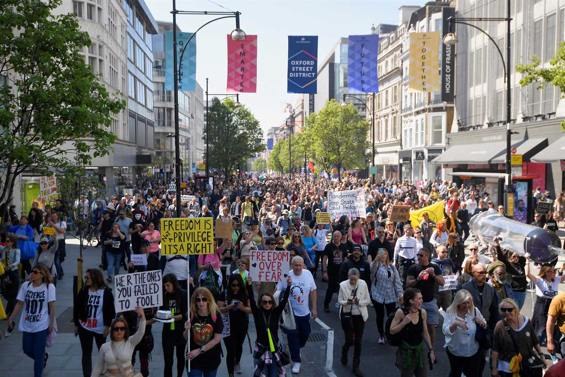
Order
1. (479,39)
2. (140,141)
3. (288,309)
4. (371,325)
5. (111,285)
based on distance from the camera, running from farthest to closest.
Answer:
(140,141) > (479,39) > (111,285) > (371,325) > (288,309)

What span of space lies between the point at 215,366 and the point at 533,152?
26.6 meters

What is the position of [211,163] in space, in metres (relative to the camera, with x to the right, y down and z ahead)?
(-8.08, -2.80, 61.53)

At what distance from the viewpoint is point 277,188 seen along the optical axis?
38875mm

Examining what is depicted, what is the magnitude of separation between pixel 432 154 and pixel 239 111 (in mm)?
25563

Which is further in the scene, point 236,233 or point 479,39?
point 479,39

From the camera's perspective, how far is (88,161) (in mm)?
11617

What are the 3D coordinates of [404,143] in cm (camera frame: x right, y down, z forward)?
(1263, -468, 5638)

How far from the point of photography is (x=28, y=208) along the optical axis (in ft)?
75.6

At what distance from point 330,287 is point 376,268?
7.43 feet

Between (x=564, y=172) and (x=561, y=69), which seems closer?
(x=561, y=69)

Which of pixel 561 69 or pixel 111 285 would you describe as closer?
pixel 111 285

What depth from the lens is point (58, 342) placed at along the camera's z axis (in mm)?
9125

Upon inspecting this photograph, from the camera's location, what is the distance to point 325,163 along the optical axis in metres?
53.5

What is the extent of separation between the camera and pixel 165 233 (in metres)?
8.48

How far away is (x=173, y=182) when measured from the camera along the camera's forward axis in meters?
35.2

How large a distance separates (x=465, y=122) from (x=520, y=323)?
36238 millimetres

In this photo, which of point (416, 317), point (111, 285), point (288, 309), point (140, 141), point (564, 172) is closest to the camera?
point (416, 317)

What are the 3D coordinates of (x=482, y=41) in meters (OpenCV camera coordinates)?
(13.65, -10.01, 37.09)

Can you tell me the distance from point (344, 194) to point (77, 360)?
10.5 meters

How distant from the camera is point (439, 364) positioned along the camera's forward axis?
27.1 ft

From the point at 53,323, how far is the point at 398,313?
446cm

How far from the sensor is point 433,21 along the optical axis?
46.4 metres
